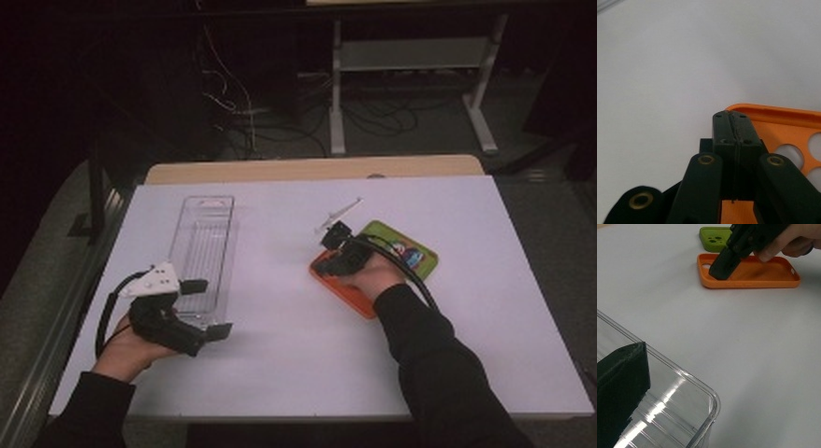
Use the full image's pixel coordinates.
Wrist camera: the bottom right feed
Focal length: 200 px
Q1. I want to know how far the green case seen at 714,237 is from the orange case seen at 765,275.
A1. 125 millimetres.

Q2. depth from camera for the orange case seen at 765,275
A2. 313 millimetres.

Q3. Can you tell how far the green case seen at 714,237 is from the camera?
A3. 364 millimetres.

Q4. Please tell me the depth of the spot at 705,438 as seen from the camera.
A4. 160 millimetres.

